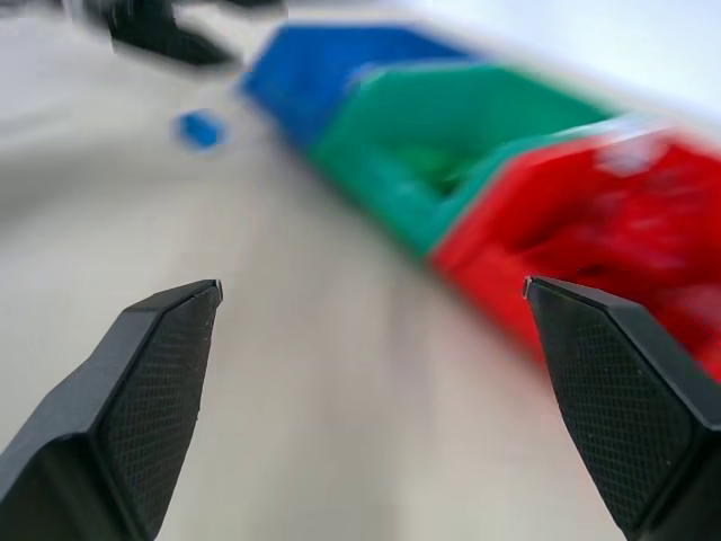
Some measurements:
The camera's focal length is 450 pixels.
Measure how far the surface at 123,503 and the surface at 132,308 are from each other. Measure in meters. My estimate is 0.030 meters.
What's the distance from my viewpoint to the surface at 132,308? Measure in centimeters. Maybe 7.4 centimeters.
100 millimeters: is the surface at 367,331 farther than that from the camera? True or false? True.
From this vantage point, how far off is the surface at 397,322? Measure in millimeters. I'd estimate 215 millimeters.
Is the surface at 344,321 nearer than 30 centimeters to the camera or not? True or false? True.
